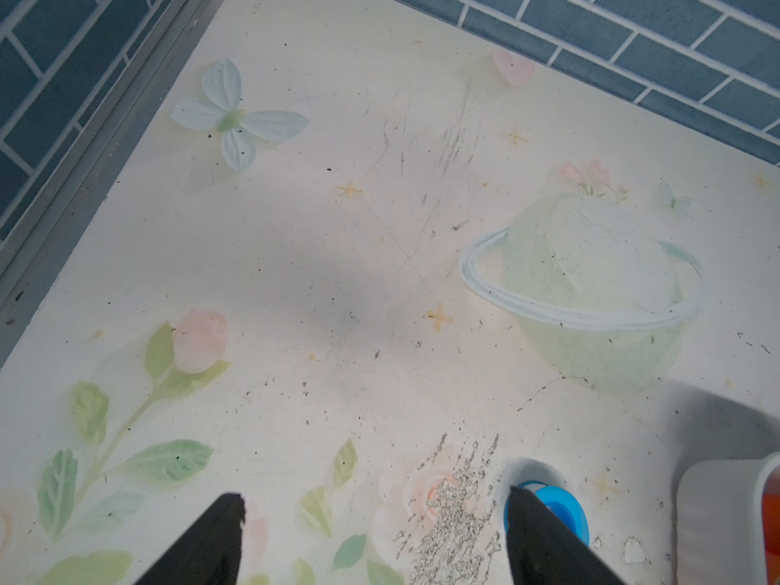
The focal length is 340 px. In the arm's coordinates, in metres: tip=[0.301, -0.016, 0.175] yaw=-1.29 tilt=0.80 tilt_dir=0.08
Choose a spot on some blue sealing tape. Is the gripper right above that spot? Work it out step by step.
Blue sealing tape: pixel (571, 507)
Spot straight below the gripper: (327, 449)
Gap right in the picture ~ 0.178 m
Gap up in the picture ~ -0.038 m
Picture right, in the arm's axes = (cos(yaw), sin(yaw)) = (cos(-1.29), sin(-1.29)) = (0.277, -0.961)
Picture up, in the arm's axes = (-sin(yaw), cos(yaw)) = (0.961, 0.277)
Move = gap right * picture right + gap up * picture up = 0.178 * (0.277, -0.961) + (-0.038) * (0.961, 0.277) = (0.013, -0.182) m
Goal = tip + move = (0.301, -0.016) + (0.013, -0.182) = (0.314, -0.198) m
Distance to move = sqrt(0.013**2 + (-0.182)**2) = 0.182 m
Lined up (within 0.02 m)? 0.182 >= 0.02, so no
